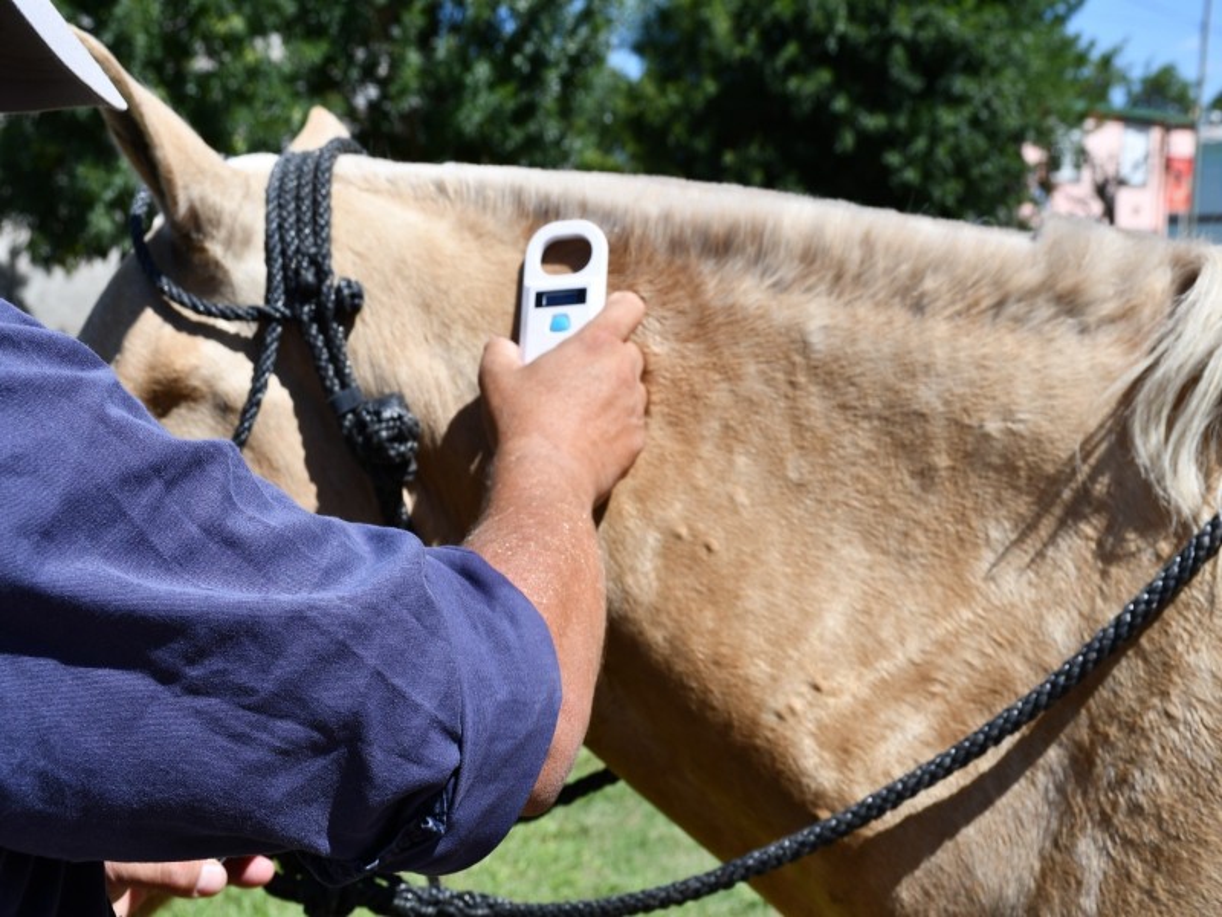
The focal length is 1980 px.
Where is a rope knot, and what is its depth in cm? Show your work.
Location: (385, 434)
Opposite edges: (362, 401), (414, 477)
Span in pixels = sqrt((414 - 362)^2 + (477 - 401)^2) = 92 px
True span: about 6.5 cm
Distance = focal length * true span / span in pixels = 1980 * 6.5 / 92 = 139.9 cm
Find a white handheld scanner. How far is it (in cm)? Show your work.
Location: (559, 289)
Opposite edges: (529, 361), (585, 220)
Span in pixels = sqrt((585 - 529)^2 + (361 - 220)^2) = 152 px
True span: about 10.7 cm
Distance = focal length * true span / span in pixels = 1980 * 10.7 / 152 = 139.4 cm
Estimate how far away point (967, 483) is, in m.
1.301
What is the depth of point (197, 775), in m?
1.016
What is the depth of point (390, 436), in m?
1.395
